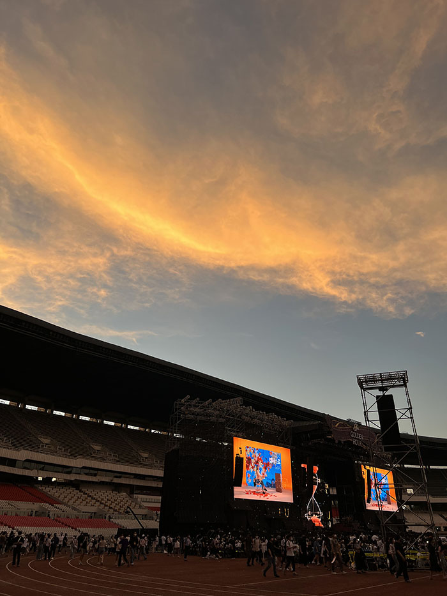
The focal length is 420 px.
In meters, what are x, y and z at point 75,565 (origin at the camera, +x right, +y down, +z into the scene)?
(-7.69, 13.82, 21.61)

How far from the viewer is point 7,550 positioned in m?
27.4

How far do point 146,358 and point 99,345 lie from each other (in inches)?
215

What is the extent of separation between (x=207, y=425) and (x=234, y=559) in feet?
35.7

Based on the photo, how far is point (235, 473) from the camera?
108 feet

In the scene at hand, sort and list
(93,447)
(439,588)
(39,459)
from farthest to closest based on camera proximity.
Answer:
(93,447)
(39,459)
(439,588)

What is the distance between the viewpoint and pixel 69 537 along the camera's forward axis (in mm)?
34438

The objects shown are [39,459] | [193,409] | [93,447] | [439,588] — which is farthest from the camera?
[93,447]

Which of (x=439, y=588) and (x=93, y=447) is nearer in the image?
(x=439, y=588)

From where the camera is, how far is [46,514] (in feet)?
122

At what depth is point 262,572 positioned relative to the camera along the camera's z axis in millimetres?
18500

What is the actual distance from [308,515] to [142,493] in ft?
75.4

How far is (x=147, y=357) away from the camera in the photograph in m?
44.9

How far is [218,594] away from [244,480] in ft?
73.9

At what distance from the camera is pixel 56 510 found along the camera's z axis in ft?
127

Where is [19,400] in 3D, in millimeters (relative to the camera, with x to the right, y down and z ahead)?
(-25787, 12994, 52750)

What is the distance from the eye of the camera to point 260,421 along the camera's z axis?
39.4 m

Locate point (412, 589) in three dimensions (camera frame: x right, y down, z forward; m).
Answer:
(6.08, 9.38, 13.44)

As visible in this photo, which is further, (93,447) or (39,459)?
(93,447)

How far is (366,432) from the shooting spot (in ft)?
156

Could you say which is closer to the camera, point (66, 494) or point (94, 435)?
point (66, 494)

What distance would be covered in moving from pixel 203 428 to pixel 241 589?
2243 centimetres

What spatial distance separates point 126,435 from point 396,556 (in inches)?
1863
